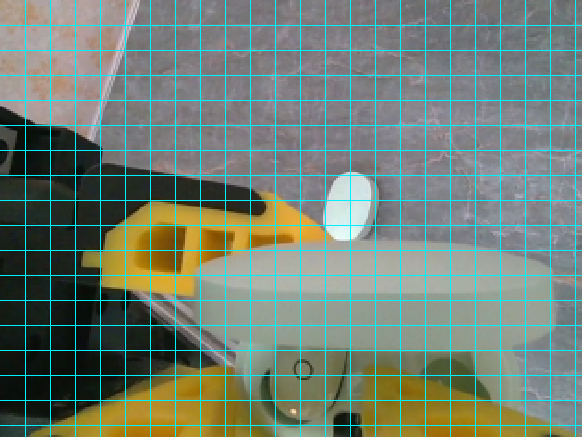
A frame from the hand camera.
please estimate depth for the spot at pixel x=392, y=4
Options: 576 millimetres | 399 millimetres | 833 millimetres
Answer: 399 millimetres
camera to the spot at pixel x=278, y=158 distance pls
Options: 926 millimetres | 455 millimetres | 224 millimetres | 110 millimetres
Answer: 455 millimetres
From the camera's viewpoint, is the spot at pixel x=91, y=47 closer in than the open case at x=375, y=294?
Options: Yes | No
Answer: No
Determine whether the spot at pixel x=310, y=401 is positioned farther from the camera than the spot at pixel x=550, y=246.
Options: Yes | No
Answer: No
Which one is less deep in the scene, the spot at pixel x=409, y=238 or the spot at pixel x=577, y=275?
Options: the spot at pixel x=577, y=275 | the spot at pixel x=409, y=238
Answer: the spot at pixel x=577, y=275
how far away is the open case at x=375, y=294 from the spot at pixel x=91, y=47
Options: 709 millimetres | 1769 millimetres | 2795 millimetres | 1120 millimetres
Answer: 709 millimetres
